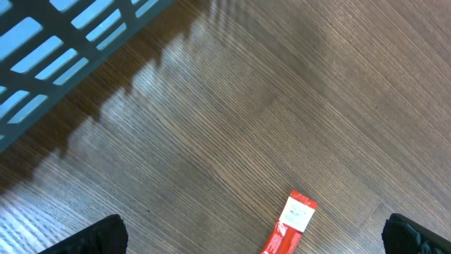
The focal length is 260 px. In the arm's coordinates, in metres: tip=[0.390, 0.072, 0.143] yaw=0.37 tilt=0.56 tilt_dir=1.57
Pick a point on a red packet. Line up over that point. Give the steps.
Red packet: at (299, 209)
Where the gripper would land: (219, 182)
Error right in the picture ≈ 0.078 m
Error up in the picture ≈ -0.027 m
Picture right, in the arm's axes = (cos(yaw), sin(yaw)) = (cos(0.37), sin(0.37)) = (0.932, 0.362)
Picture up, in the arm's axes = (-sin(yaw), cos(yaw)) = (-0.362, 0.932)
Move = error right · picture right + error up · picture up = 0.078 · (0.932, 0.362) + (-0.027) · (-0.362, 0.932) = (0.082, 0.003) m
Goal = tip + move = (0.390, 0.072) + (0.082, 0.003) = (0.472, 0.075) m
Length of the move = √(0.082² + 0.003²) = 0.082 m
Lined up to begin with (within 0.02 m)? 0.082 ≥ 0.02, so no
